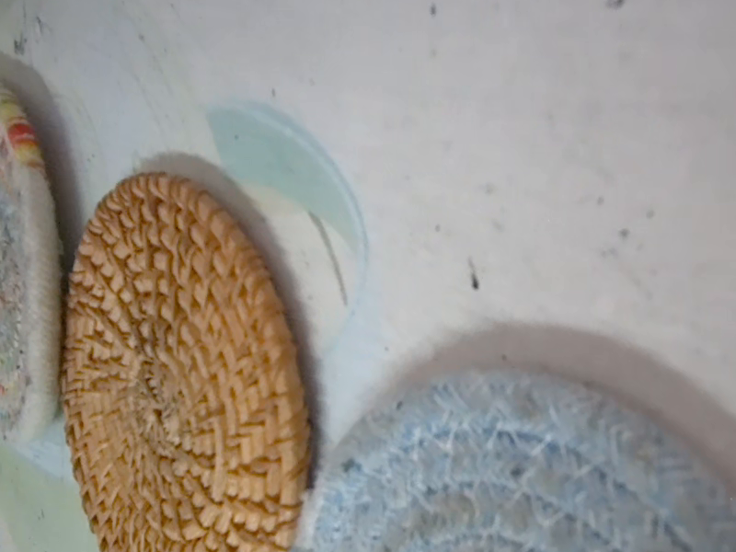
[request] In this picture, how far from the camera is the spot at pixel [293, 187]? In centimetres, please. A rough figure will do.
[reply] Roughly 13 cm.
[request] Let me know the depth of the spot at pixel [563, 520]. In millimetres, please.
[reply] It's about 79 mm away.
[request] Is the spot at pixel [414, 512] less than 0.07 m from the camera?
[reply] No
